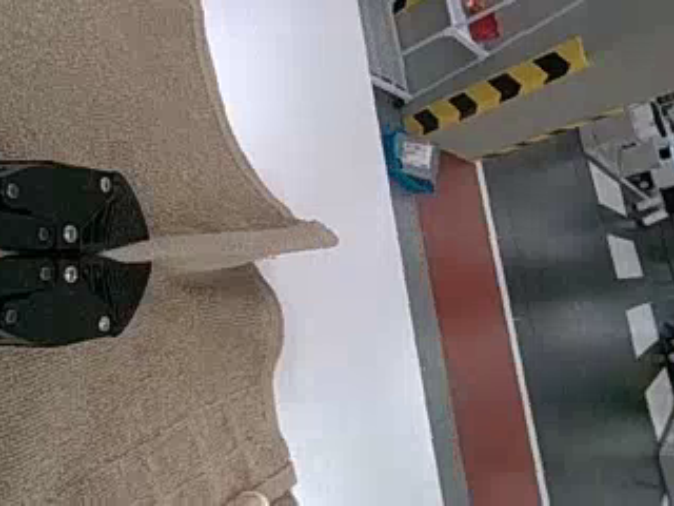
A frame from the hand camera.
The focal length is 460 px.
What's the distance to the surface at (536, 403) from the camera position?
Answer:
292.2 cm.
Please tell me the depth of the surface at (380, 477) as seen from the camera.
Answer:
38.1 cm.
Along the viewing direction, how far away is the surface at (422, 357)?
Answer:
199.3 cm.
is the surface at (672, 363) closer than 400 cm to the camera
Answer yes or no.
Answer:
No.
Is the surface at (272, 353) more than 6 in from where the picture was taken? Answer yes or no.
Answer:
Yes.
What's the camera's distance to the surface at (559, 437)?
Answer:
312.4 cm.
